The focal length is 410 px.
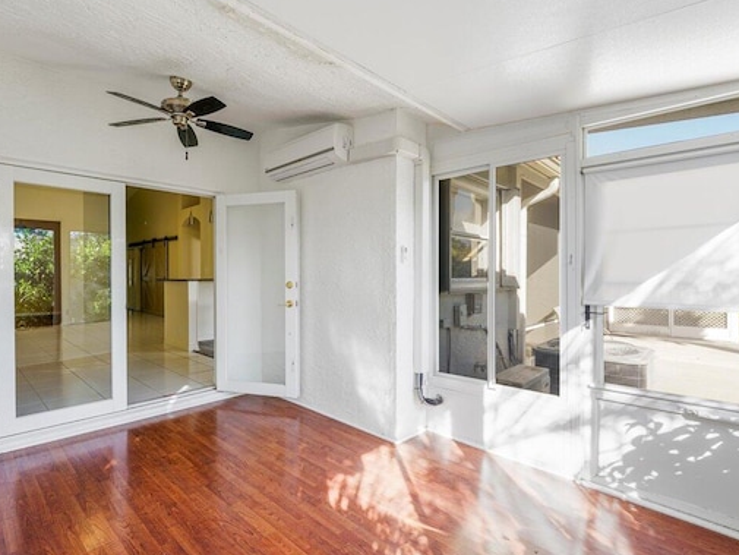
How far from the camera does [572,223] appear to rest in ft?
9.65

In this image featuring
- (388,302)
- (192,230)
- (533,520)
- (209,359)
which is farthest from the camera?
(192,230)

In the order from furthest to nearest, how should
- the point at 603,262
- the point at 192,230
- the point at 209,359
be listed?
the point at 192,230, the point at 209,359, the point at 603,262

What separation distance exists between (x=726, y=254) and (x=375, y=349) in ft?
7.55

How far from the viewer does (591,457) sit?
9.42 feet

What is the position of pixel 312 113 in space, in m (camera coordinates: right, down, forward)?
(-0.52, -1.46, 3.53)

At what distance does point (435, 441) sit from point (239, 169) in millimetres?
3283

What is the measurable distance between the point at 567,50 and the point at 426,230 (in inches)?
65.3

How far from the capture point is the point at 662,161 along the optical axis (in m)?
2.61

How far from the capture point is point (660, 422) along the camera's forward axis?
269 centimetres

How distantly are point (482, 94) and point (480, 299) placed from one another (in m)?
1.57

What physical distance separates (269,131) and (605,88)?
118 inches

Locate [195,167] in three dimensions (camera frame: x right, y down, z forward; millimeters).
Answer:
(-1738, -1093, 3851)

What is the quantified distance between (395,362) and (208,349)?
378 cm

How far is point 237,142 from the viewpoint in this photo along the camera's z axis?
4.20 meters

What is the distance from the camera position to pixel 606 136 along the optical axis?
2.88 meters

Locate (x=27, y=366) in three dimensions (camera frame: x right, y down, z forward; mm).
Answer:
(-2730, 710, 3002)

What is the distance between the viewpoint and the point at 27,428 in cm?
289

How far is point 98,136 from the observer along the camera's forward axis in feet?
10.3

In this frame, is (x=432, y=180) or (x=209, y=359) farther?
(x=209, y=359)

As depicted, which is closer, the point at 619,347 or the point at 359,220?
the point at 619,347

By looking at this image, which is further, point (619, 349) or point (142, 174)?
point (142, 174)

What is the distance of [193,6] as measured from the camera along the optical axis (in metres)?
1.96
